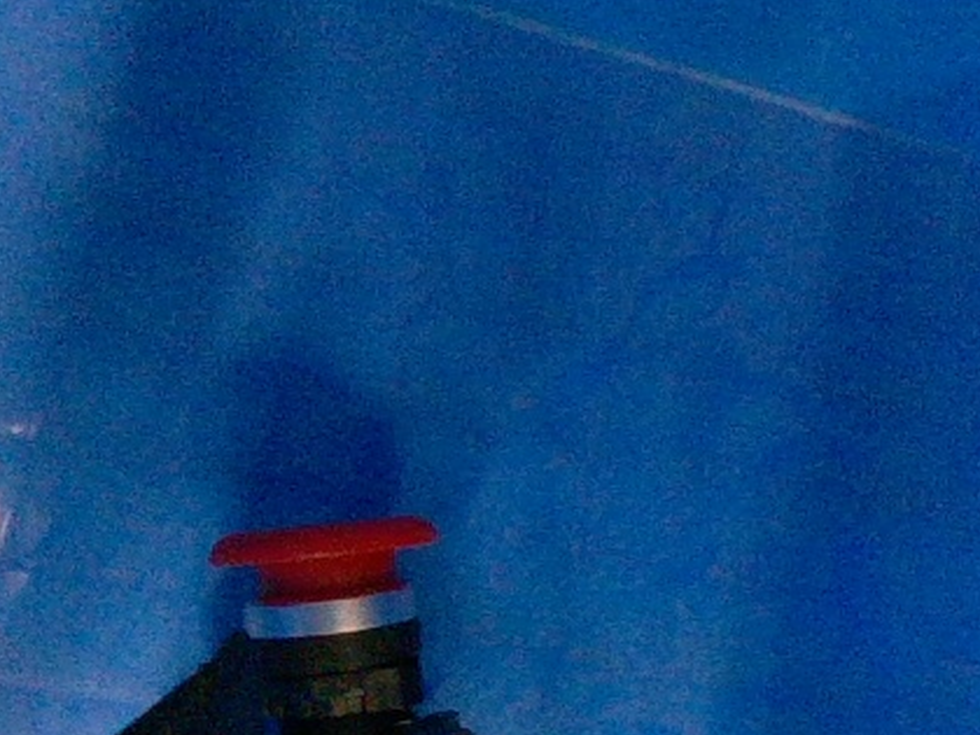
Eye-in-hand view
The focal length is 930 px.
Q: Where in the image can you see the red button?
A: [339, 694]
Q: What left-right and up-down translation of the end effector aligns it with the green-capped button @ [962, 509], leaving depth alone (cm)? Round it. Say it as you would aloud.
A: No green-capped button visible
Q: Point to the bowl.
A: Not found
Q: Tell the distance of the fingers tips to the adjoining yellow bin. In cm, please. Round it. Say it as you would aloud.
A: Not found
